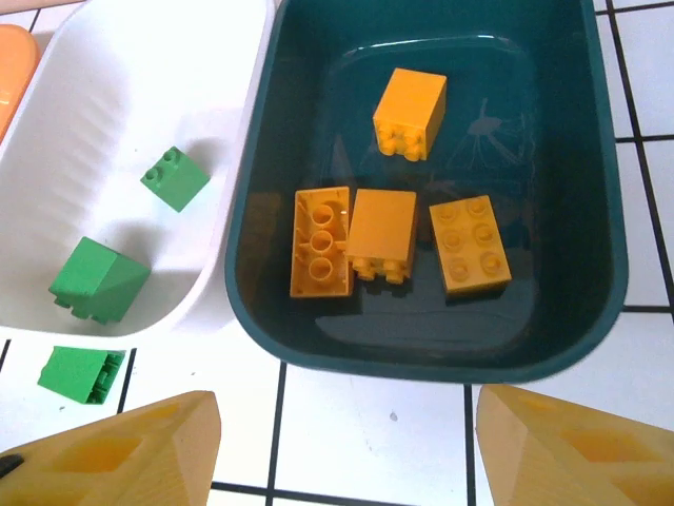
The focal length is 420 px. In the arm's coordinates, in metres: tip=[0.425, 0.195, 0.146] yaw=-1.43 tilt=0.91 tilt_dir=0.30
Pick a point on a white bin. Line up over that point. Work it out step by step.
White bin: pixel (137, 63)
Going straight down, the gripper lands at: (399, 429)
Error right in the picture: about -0.180 m
Error up in the picture: about 0.267 m
Picture right, in the arm's axes = (cos(yaw), sin(yaw)) = (cos(-1.43), sin(-1.43)) = (0.140, -0.990)
Picture up, in the arm's axes = (-sin(yaw), cos(yaw)) = (0.990, 0.140)
Move = error right * picture right + error up * picture up = -0.180 * (0.140, -0.990) + 0.267 * (0.990, 0.140) = (0.239, 0.216) m
Target = tip + move = (0.425, 0.195) + (0.239, 0.216) = (0.664, 0.411) m
Length of the move = sqrt(0.239^2 + 0.216^2) = 0.322 m
Lined up to begin with (within 0.02 m)? 0.322 >= 0.02, so no
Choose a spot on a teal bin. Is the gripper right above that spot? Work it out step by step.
Teal bin: pixel (600, 158)
Going straight down, the gripper lands at: (399, 429)
Error right in the picture: about 0.098 m
Error up in the picture: about 0.099 m
Picture right, in the arm's axes = (cos(yaw), sin(yaw)) = (cos(-1.43), sin(-1.43)) = (0.140, -0.990)
Picture up, in the arm's axes = (-sin(yaw), cos(yaw)) = (0.990, 0.140)
Move = error right * picture right + error up * picture up = 0.098 * (0.140, -0.990) + 0.099 * (0.990, 0.140) = (0.112, -0.083) m
Target = tip + move = (0.425, 0.195) + (0.112, -0.083) = (0.537, 0.112) m
Length of the move = sqrt(0.112^2 + (-0.083)^2) = 0.139 m
Lined up (within 0.02 m)? 0.139 >= 0.02, so no
